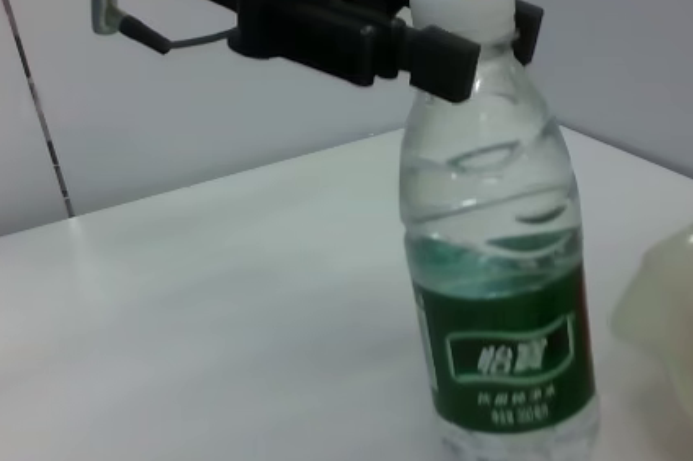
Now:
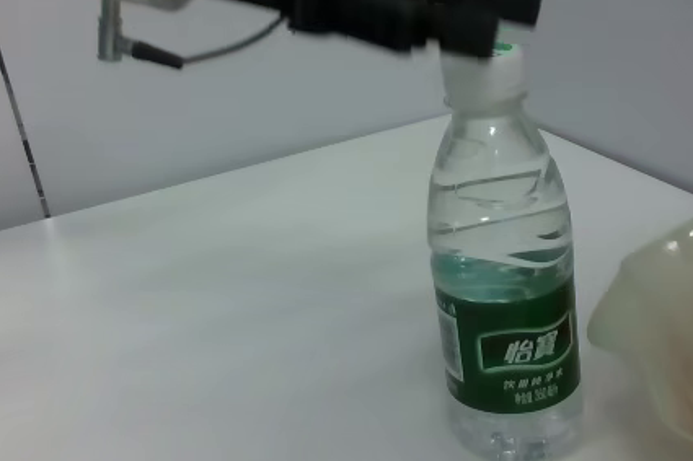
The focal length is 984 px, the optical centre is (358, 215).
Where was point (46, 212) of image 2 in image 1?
[70, 212]
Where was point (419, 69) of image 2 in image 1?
hidden
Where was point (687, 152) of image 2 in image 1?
out of view
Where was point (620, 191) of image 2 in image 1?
[641, 186]
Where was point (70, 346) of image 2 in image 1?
[97, 342]
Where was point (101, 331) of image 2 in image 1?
[127, 328]
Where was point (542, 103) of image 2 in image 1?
[561, 99]
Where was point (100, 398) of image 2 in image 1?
[127, 393]
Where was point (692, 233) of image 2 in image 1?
out of view
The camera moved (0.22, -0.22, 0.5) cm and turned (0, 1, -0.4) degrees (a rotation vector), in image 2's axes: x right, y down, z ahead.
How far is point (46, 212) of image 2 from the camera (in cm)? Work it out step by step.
Same point in image 1: (70, 212)
Lens distortion: small
Without the rotation = (70, 212) rotated by (0, -1, 0.4) degrees = (51, 210)
Shift in x = 51 - 46 = 5 px, too small to triangulate
Depth ~ 82.5 cm
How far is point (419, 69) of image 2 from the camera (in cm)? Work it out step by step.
Same point in image 1: hidden, so can't triangulate
Depth ~ 88.7 cm
